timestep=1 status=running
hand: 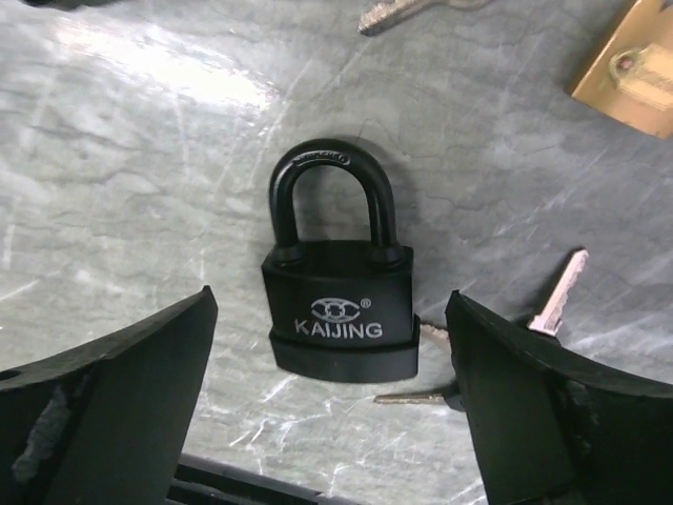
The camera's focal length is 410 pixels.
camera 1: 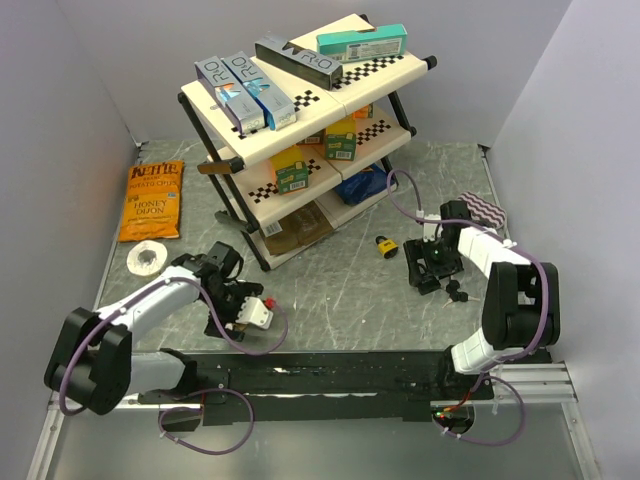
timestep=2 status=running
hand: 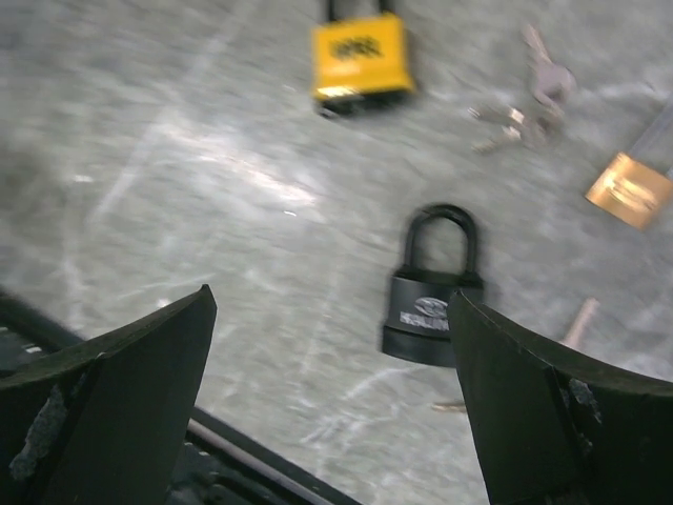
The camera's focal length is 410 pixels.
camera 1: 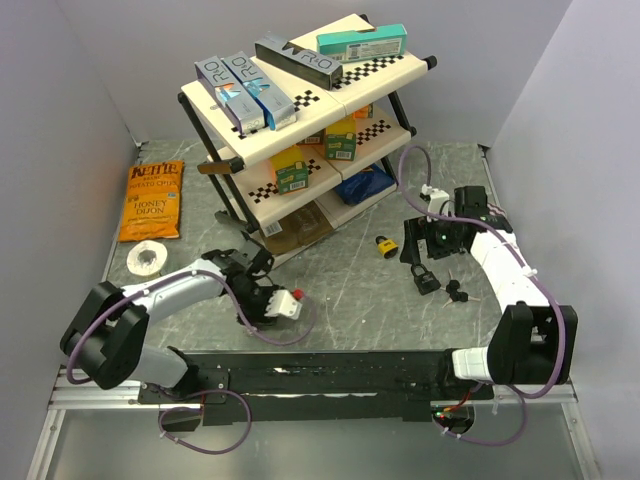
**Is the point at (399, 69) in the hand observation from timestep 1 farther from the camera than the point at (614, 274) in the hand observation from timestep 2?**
No.

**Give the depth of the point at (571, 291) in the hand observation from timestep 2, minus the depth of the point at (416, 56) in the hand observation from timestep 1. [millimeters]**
109 millimeters.

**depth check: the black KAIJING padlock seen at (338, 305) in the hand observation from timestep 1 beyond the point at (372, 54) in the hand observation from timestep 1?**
Yes.

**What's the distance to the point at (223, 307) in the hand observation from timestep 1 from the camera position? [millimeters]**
186 millimeters.

